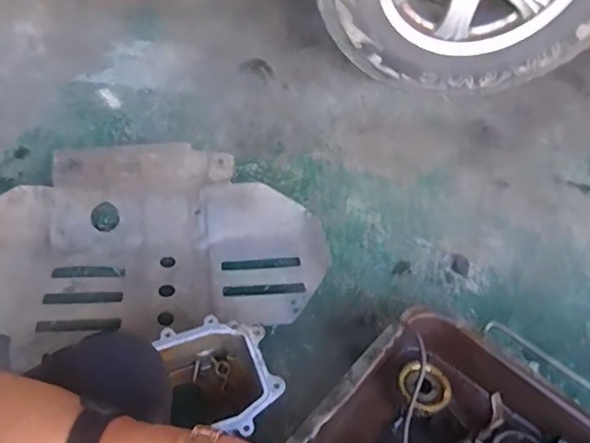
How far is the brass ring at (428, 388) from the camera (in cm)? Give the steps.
Endpoints: (405, 363), (442, 410)
Actual size ≈ 9.3 cm
Size in the image = √((442 − 405)² + (410 − 363)²) = 60 px
Focal length ≈ 530 px
Distance from the camera = focal length × actual size ÷ size in the image = 530 × 9.3 ÷ 60 = 82.2 cm
